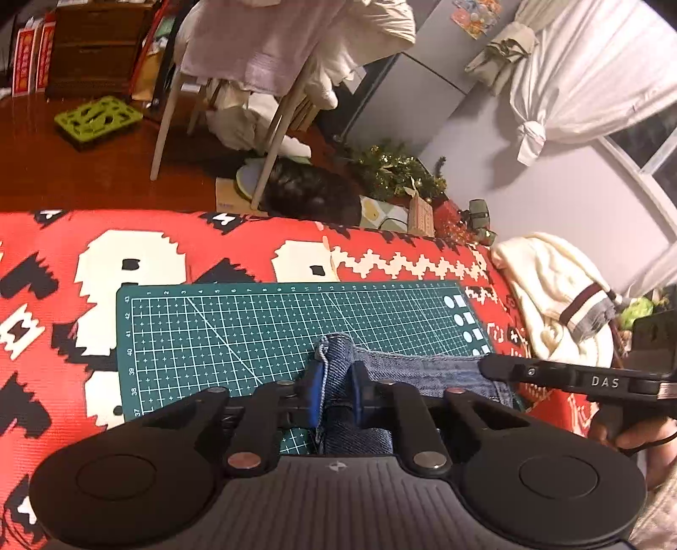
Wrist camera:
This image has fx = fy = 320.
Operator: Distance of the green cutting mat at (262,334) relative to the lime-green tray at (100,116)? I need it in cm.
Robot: 122 cm.
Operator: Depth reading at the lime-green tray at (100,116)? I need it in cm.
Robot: 76 cm.
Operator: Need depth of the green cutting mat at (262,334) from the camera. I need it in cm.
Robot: 17 cm.
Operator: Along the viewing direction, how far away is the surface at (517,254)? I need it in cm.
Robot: 36 cm.
